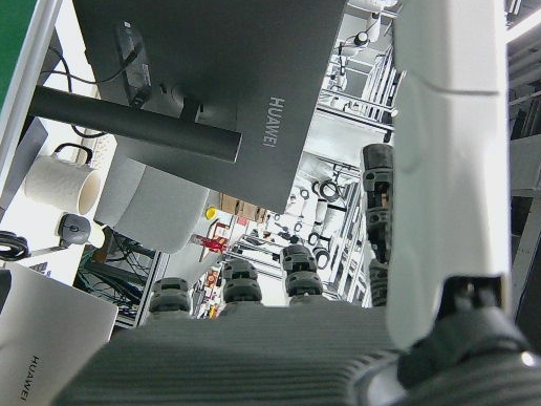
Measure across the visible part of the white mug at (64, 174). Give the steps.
Real span: about 11.7 cm
Edges: (34, 164), (100, 187)
Span in pixels = sqrt((100 - 34)^2 + (187 - 164)^2) = 70 px
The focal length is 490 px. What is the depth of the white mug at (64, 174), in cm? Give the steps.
Depth = focal length * real span / span in pixels = 490 * 11.7 / 70 = 81.9 cm
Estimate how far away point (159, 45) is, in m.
0.59
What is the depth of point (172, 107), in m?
0.68
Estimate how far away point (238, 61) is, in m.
0.57
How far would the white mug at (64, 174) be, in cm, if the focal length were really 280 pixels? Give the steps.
Depth = focal length * real span / span in pixels = 280 * 11.7 / 70 = 46.8 cm
